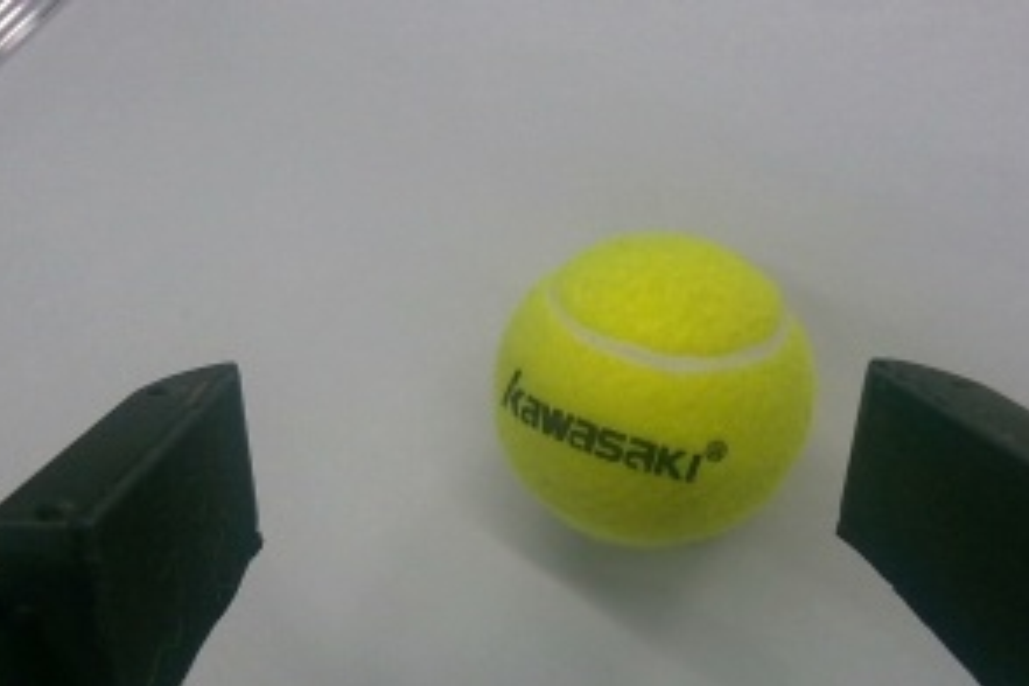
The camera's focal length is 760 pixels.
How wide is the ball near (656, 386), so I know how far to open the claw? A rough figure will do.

approximately 6 cm

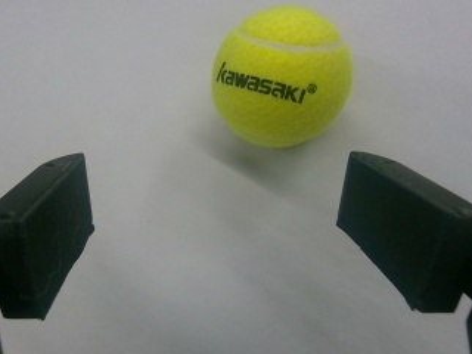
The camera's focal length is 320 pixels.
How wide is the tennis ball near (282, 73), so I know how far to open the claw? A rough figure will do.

approximately 6 cm

